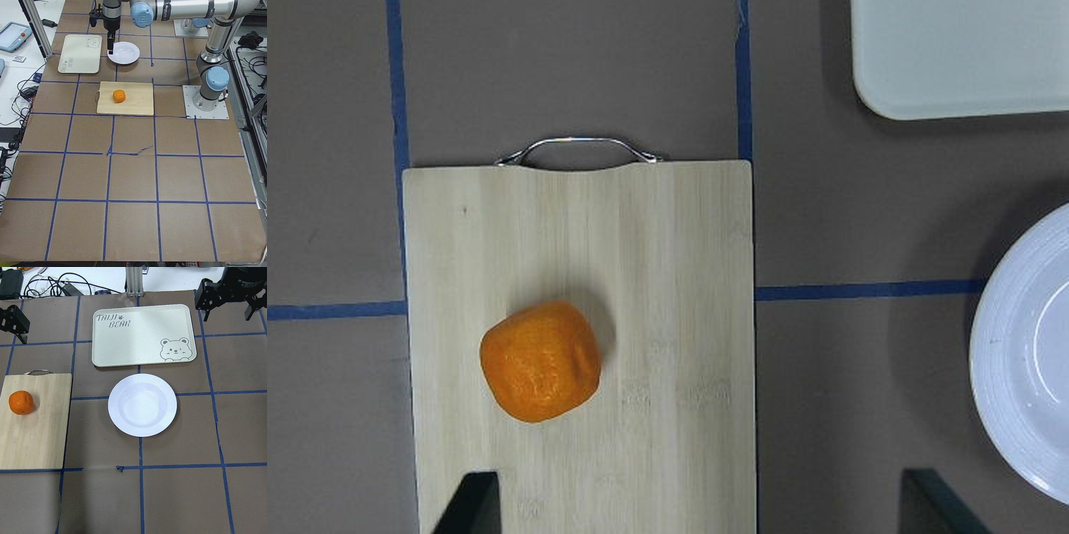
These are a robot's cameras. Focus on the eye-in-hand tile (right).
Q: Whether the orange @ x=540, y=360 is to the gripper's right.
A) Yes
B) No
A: B
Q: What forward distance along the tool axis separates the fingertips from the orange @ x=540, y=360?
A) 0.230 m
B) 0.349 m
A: A
